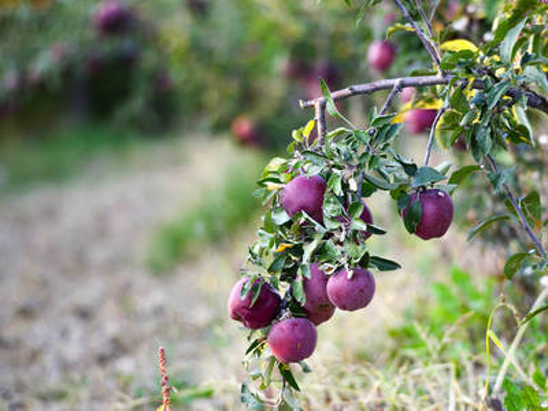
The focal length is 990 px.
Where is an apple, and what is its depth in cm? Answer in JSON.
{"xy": [317, 296], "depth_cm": 134.5}
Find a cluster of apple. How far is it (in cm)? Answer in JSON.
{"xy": [321, 282], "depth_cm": 134.1}
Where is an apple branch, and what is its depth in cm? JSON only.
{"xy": [515, 93], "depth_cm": 139.9}
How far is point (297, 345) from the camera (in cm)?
135.1
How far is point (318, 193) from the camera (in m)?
1.311
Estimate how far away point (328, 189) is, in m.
1.290
